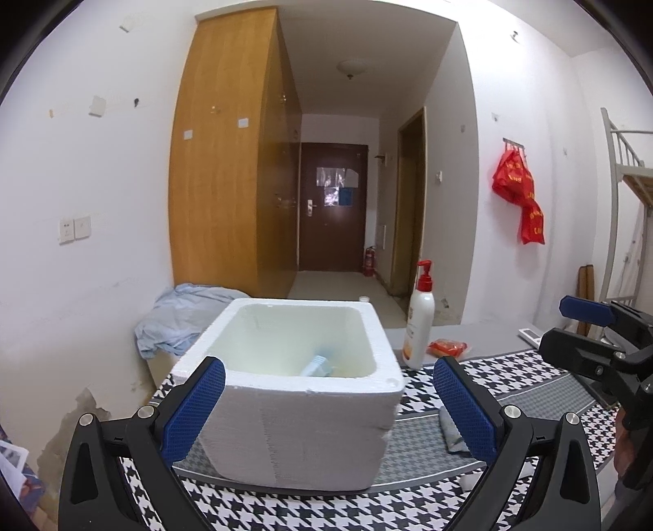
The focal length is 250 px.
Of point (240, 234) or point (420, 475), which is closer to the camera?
point (420, 475)

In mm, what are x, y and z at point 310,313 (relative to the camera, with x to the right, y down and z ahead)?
(-22, 36, 311)

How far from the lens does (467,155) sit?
1.254m

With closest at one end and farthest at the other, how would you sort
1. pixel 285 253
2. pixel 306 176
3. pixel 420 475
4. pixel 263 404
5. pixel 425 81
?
pixel 263 404, pixel 420 475, pixel 425 81, pixel 285 253, pixel 306 176

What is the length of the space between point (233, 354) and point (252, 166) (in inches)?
49.55

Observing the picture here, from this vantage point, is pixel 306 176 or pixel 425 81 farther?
pixel 306 176

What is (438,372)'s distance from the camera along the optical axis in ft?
0.339

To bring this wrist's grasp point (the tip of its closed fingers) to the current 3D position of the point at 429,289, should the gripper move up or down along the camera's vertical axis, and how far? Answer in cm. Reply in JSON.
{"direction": "up", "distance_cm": 2.6}

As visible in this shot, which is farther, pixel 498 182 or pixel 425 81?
pixel 425 81

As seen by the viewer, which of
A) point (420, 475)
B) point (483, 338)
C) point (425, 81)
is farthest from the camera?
point (425, 81)

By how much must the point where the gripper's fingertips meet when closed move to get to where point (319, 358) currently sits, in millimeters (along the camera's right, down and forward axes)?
(-11, 59, 178)

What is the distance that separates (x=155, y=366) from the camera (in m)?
1.003

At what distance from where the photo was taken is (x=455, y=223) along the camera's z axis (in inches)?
59.49

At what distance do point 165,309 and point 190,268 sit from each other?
35.1 cm

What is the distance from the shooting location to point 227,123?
1.143 metres

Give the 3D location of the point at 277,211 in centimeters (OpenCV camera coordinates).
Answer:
(-42.6, -60.4, 200.8)

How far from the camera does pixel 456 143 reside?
135.9cm

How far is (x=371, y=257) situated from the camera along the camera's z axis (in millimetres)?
3805

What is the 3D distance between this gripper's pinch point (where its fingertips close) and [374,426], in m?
0.092

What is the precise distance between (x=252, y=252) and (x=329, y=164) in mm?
2754

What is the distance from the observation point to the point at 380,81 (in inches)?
82.40

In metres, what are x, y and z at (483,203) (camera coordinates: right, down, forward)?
(0.907, -0.473, 1.219)

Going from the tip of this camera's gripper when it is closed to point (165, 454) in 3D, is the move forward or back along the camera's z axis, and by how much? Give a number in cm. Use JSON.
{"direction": "back", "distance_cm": 7.8}

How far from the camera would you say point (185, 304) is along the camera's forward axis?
4.029ft

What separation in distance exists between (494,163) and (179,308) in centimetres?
199.6

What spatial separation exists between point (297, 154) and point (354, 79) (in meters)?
1.385

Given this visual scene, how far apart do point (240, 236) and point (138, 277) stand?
628mm
